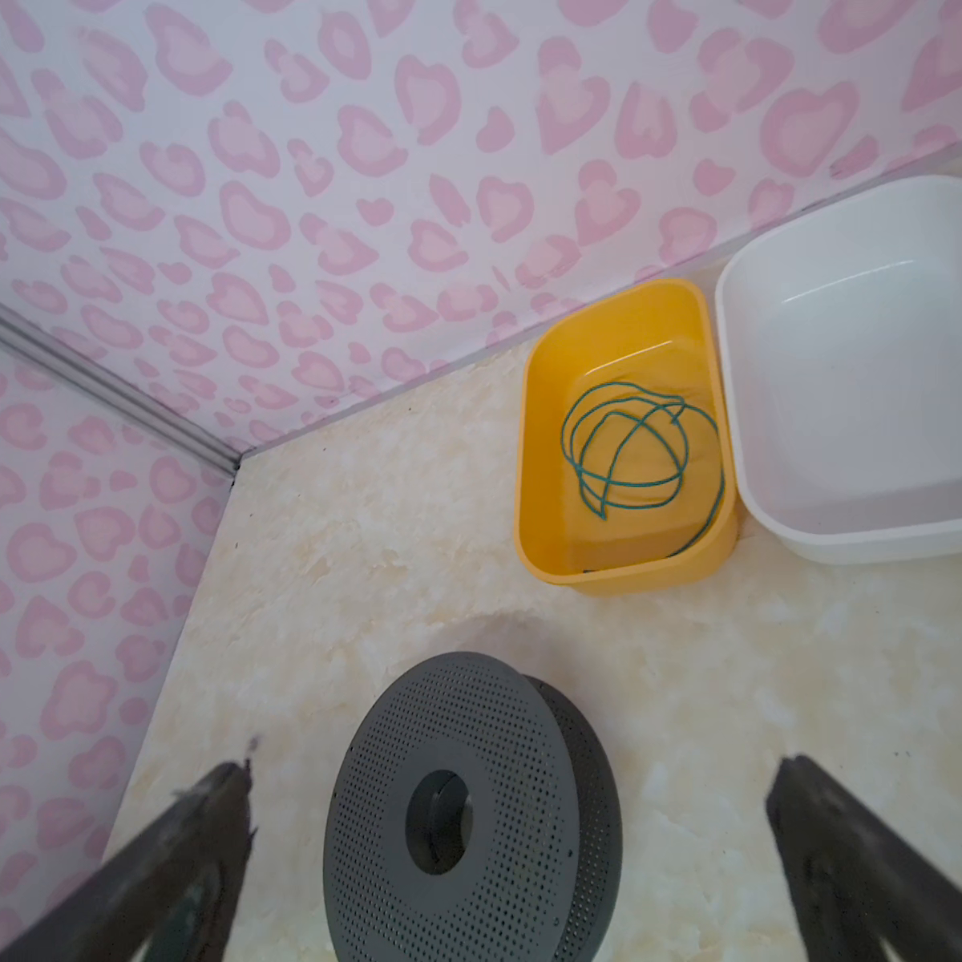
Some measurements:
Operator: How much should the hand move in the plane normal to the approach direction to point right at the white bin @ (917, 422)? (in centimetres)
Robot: Right 27.4 centimeters; down 3.9 centimeters.
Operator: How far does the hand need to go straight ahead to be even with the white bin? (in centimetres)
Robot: 27.0 centimeters.
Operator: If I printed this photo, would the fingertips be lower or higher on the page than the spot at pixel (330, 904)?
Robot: Higher.
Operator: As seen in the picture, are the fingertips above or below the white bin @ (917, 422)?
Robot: Below.
